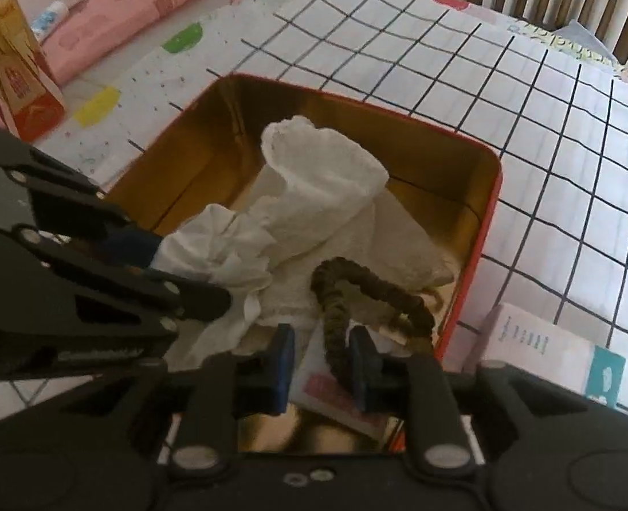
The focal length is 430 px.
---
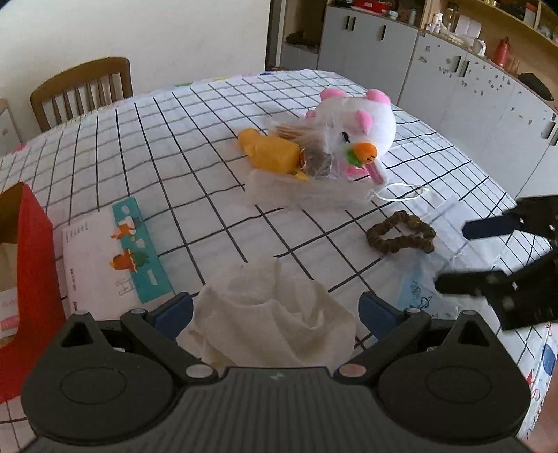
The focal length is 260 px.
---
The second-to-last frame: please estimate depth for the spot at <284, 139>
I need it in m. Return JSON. {"result_m": 0.207}
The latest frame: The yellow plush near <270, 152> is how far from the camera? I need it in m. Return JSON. {"result_m": 0.252}
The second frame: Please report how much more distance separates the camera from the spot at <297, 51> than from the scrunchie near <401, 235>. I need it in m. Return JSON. {"result_m": 2.197}
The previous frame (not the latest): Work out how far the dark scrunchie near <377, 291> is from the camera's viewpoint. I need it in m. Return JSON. {"result_m": 0.209}
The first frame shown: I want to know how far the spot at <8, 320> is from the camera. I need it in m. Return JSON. {"result_m": 0.083}
